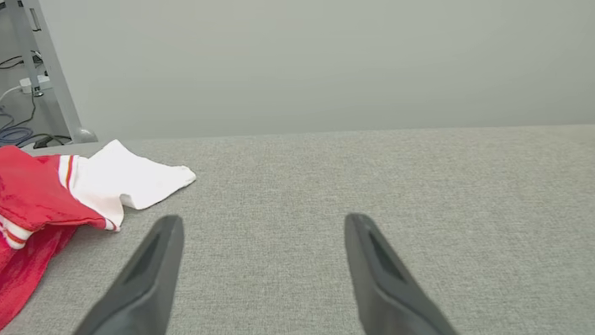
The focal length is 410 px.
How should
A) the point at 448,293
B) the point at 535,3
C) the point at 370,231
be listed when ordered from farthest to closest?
the point at 535,3, the point at 448,293, the point at 370,231

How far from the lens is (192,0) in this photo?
59.8 centimetres

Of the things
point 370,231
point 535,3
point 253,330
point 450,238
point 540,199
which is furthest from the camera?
point 535,3

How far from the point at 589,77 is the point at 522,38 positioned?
0.129 metres

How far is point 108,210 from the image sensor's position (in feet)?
1.068

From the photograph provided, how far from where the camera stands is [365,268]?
8.9 centimetres

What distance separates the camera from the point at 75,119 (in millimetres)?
715

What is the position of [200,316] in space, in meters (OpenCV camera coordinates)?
(-0.062, 0.096, 0.251)

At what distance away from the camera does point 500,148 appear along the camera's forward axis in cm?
43.8

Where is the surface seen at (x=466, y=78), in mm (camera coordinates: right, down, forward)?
(251, -132, 656)

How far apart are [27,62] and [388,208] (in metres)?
1.586

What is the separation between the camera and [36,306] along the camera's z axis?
25.3 centimetres

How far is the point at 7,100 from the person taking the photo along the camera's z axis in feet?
4.724

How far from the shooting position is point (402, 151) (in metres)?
0.427

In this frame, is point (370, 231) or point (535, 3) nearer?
point (370, 231)

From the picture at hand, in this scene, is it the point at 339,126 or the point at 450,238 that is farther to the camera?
the point at 339,126

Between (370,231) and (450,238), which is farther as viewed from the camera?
(450,238)

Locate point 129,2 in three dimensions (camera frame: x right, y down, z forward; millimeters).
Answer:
(-251, -247, 601)

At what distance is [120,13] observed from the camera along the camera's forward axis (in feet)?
1.998

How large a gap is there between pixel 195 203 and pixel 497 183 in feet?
0.862

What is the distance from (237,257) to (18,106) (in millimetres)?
1509

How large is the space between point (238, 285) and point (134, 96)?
52.0cm

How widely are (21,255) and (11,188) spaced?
48 millimetres
